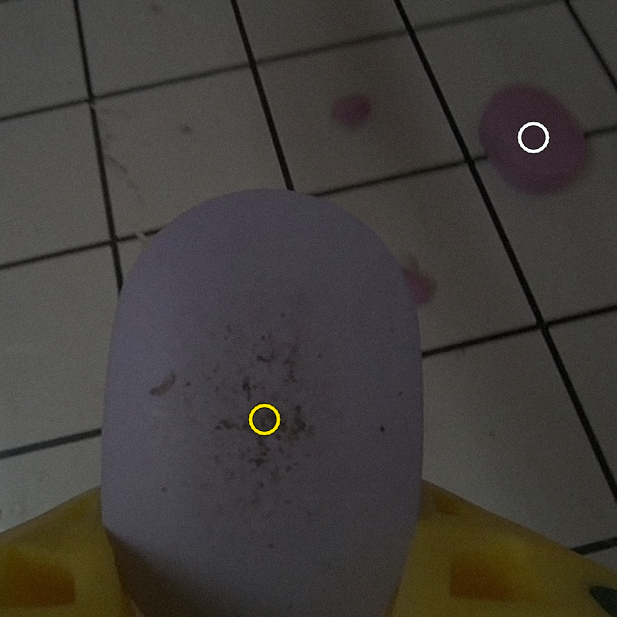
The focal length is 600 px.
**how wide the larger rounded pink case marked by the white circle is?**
Approximately 6.1 cm

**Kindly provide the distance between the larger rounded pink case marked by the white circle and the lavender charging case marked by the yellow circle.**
Approximately 29.4 cm

